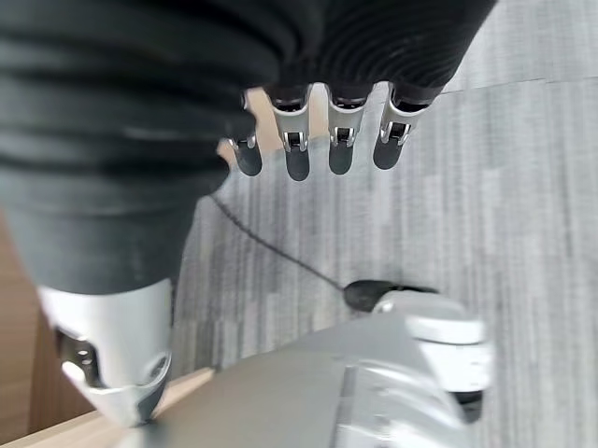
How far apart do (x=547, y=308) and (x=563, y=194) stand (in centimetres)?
21.2

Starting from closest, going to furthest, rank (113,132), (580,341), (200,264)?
(113,132) < (580,341) < (200,264)

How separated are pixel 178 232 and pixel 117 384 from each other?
47 millimetres

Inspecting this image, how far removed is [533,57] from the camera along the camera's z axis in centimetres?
58.7

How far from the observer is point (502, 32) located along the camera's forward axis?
0.612 m

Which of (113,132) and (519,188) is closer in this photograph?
(113,132)

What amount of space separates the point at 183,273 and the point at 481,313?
2.133 feet

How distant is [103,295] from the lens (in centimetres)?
6.0

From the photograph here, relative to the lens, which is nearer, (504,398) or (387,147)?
(387,147)

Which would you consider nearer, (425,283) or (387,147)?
(387,147)

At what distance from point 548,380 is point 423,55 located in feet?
2.211

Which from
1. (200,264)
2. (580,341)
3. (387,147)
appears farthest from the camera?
(200,264)

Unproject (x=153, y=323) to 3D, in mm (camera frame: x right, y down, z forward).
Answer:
(-34, 21, 74)

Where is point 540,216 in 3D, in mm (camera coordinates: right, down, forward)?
(469, -42, 547)

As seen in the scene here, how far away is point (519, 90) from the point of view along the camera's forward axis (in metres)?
0.590

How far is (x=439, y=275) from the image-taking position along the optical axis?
57.6 centimetres

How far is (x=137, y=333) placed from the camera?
0.234 feet

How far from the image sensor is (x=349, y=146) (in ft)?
0.584

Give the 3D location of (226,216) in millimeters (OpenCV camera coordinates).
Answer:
(-154, -56, 724)

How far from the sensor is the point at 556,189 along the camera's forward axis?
545 millimetres

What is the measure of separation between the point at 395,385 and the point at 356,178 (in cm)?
54.6

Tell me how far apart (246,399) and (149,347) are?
0.059m

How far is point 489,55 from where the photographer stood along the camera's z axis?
2.015 feet
